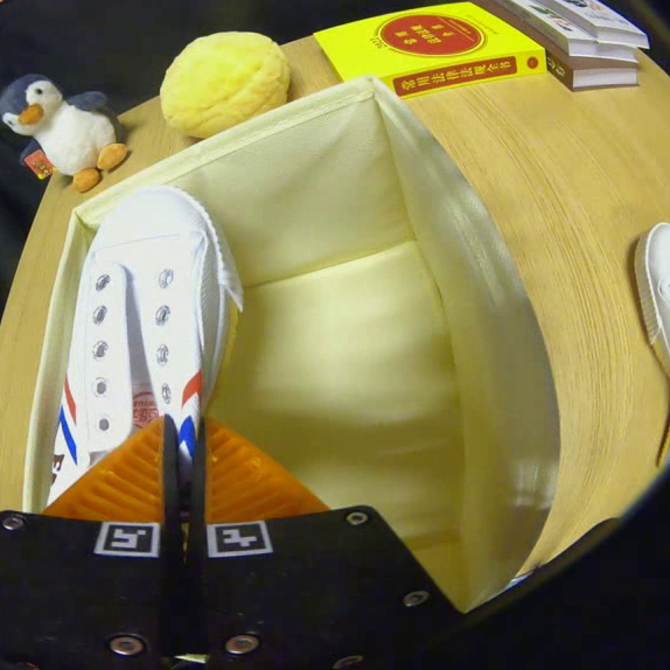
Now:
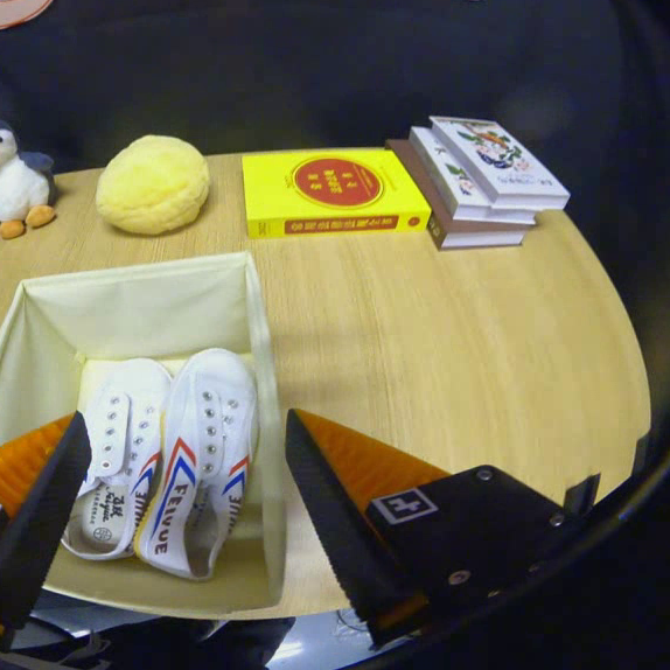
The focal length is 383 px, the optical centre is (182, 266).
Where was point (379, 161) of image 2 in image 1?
[463, 11]
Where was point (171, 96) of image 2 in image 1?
[205, 9]
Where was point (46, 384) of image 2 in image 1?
hidden
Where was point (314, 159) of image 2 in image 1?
[393, 19]
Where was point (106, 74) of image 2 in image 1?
[130, 2]
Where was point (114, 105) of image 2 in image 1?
[152, 34]
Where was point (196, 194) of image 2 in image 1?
[276, 74]
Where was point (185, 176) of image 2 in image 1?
[255, 57]
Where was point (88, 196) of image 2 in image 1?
[157, 118]
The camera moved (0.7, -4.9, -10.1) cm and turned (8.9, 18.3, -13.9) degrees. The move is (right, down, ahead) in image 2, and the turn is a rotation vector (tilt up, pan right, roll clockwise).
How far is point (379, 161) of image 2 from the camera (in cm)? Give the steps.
Match in image 1: (463, 11)
Lens distortion: too large to triangulate
Depth ≈ 55.8 cm
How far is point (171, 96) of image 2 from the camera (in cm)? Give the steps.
Match in image 1: (205, 9)
Lens distortion: too large to triangulate
Depth ≈ 71.6 cm
